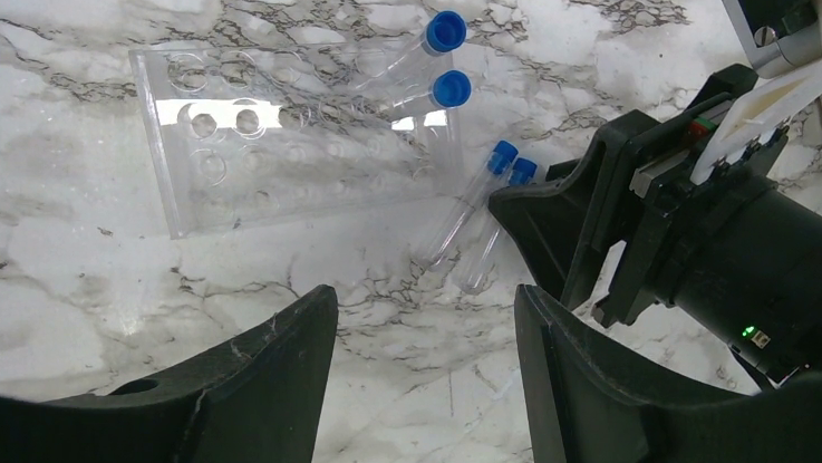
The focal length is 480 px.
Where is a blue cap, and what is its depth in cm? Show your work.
Location: (445, 34)
Edges: (431, 47), (461, 17)
Size in pixels = √((461 - 431)² + (47 - 17)²) = 42 px
Real size ≈ 1.5 cm
Depth = focal length · real size / size in pixels = 480 · 1.5 / 42 = 17.1 cm
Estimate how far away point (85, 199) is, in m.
0.21
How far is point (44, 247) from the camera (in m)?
0.21
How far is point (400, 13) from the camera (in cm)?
24.9
